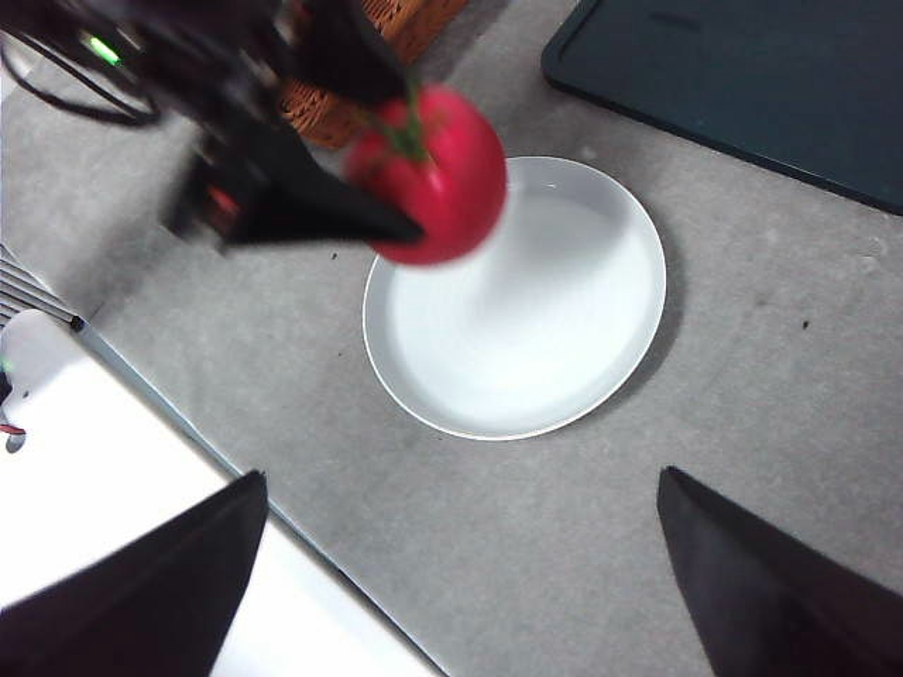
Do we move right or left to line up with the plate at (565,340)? right
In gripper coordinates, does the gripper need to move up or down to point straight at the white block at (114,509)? down
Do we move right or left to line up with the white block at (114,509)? left
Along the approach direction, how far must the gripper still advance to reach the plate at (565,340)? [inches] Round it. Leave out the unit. 9
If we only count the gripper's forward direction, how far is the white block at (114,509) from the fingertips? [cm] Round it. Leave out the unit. 26
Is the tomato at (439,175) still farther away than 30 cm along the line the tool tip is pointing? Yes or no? No.
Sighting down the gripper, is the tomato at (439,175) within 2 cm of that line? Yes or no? No.
